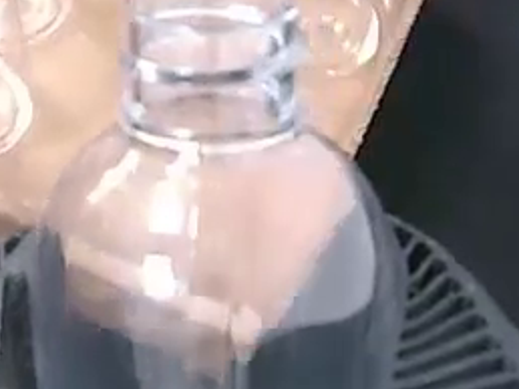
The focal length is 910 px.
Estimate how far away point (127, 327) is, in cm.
9.9
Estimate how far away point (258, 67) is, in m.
0.099
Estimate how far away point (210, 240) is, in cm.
9.9
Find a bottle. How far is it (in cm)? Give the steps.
Location: (212, 265)
Edges: (29, 281), (401, 281)
Span in pixels = 401 - 29 = 372 px
Physical span: about 4.4 cm
Distance from the camera = focal length * physical span / span in pixels = 910 * 4.4 / 372 = 10.8 cm
